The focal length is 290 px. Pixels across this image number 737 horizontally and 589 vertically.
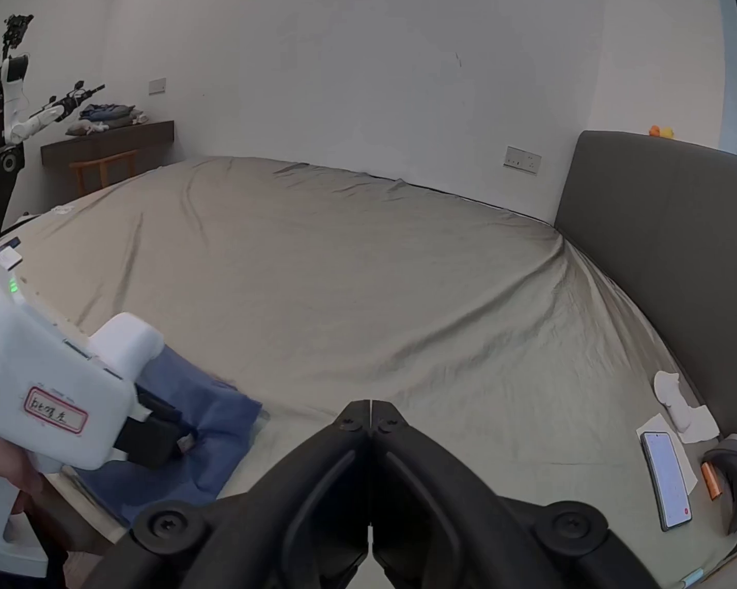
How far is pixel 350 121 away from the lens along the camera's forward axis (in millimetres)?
1247

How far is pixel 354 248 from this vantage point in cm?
64.3

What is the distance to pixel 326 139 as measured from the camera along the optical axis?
1.314 meters

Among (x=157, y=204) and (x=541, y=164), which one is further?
(x=541, y=164)

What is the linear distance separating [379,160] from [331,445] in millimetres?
1428

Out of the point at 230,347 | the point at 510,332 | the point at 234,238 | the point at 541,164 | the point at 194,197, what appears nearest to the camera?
the point at 230,347

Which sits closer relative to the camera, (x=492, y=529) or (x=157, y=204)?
(x=492, y=529)

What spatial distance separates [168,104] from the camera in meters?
1.310

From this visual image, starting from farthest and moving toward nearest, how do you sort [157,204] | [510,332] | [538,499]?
[157,204] → [510,332] → [538,499]

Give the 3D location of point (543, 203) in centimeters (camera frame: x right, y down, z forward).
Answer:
(87.7, -44.9, 125.5)

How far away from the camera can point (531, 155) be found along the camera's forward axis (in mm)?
1152

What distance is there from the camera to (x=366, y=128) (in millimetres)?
1254

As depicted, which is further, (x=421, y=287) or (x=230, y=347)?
(x=421, y=287)

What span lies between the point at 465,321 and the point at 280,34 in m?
1.581

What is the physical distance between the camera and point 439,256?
2.198ft

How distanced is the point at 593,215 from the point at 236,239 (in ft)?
3.953

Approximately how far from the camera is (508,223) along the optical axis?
1.066m

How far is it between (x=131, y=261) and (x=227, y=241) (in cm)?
21.6

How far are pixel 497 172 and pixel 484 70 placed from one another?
1.622 ft

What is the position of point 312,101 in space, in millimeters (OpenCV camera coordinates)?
(-279, -942, 1222)

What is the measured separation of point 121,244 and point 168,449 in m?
0.578

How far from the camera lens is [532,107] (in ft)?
3.388

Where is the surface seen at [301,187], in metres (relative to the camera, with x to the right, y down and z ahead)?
(-0.246, -0.392, 1.016)
